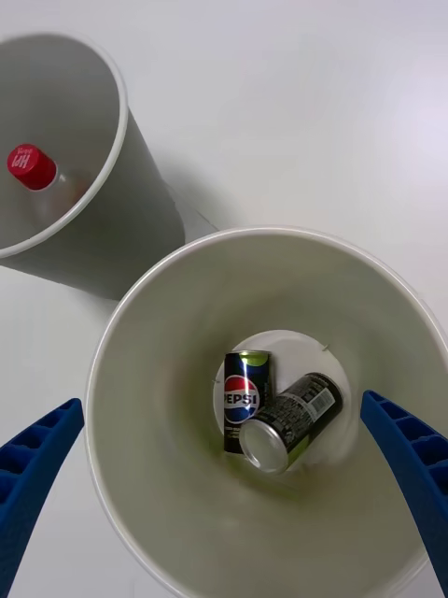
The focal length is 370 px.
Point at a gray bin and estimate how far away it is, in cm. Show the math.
Location: (140, 225)
Opposite edges: (92, 49), (92, 294)
Size in pixels = 294 − 49 = 245 px
Actual size ≈ 23.9 cm
Depth = focal length × actual size ÷ size in pixels = 370 × 23.9 ÷ 245 = 36.1 cm
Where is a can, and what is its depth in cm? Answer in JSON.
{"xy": [245, 398], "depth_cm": 34.9}
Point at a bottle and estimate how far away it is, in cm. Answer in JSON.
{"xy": [30, 165], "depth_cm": 29.4}
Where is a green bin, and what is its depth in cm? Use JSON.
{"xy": [158, 364], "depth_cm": 29.3}
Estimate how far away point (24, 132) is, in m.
0.360
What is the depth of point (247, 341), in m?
0.407
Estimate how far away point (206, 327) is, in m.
0.333
